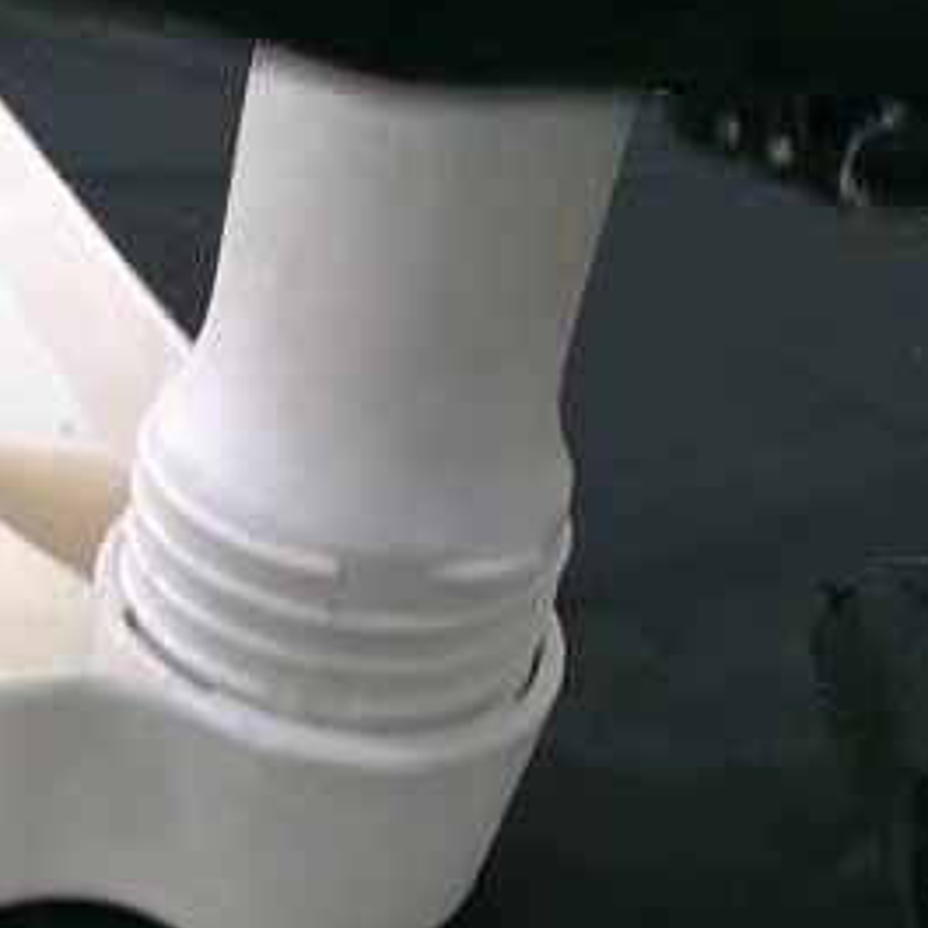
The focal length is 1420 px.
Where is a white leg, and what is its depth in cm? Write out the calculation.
Location: (341, 541)
Edges: (186, 368), (560, 425)
Size in pixels = √((560 - 186)² + (425 - 368)²) = 378 px
True size ≈ 4.1 cm
Distance from the camera = focal length × true size / size in pixels = 1420 × 4.1 / 378 = 15.4 cm
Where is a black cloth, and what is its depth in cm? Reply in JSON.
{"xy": [772, 442], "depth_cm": 35.1}
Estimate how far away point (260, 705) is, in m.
0.159
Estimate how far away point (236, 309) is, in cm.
14.7
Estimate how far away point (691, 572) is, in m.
0.288
